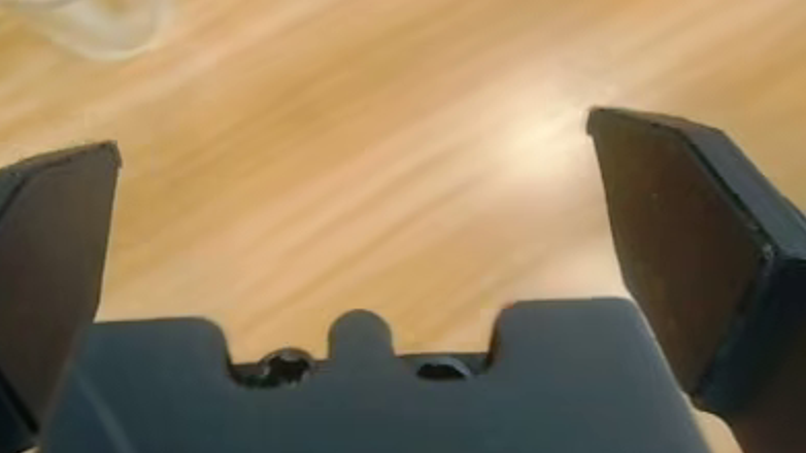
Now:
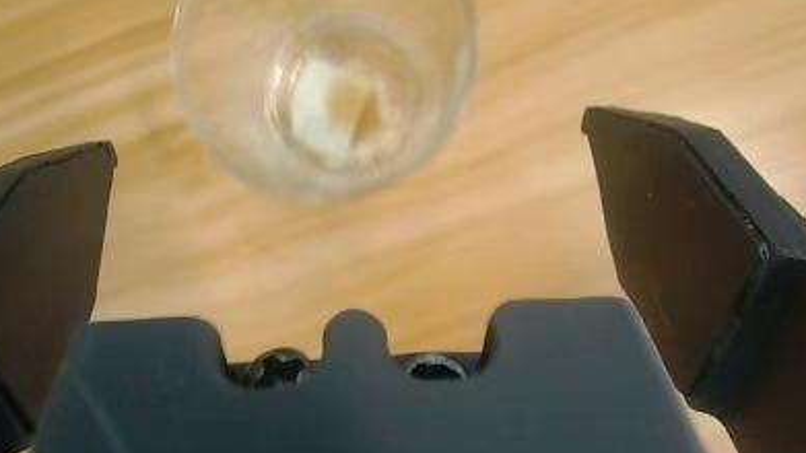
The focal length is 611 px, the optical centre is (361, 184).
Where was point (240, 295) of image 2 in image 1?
[42, 148]
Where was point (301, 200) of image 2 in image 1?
[77, 72]
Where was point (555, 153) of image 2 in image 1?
[251, 11]
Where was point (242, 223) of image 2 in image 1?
[35, 96]
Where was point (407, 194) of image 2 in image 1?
[154, 55]
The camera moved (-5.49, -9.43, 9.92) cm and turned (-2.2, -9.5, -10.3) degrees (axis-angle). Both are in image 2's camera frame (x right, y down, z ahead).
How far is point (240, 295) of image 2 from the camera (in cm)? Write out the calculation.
Match in image 1: (42, 148)
Lens distortion: small
Without the rotation = (42, 148) rotated by (2.2, 9.5, 10.3) degrees = (173, 83)
Parallax in y = 83 − 295 = -212 px
Pixels from centre = 83 − 184 = -101 px
Depth = (focal length × move down − pixels from centre × move ahead) / parallax = (611 × (-9.43) − (-101) × 9.92) / (-212) = (-5761.73 − (-1001.92)) / (-212) = -4759.81 / (-212) = 22.5 cm
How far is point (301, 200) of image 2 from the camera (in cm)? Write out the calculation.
Match in image 1: (77, 72)
Lens distortion: small
Without the rotation = (77, 72) rotated by (2.2, 9.5, 10.3) degrees = (215, 17)
Parallax in y = 17 − 200 = -183 px
Pixels from centre = 17 − 184 = -167 px
Depth = (focal length × move down − pixels from centre × move ahead) / parallax = (611 × (-9.43) − (-167) × 9.92) / (-183) = (-5761.73 − (-1656.64)) / (-183) = -4105.09 / (-183) = 22.4 cm
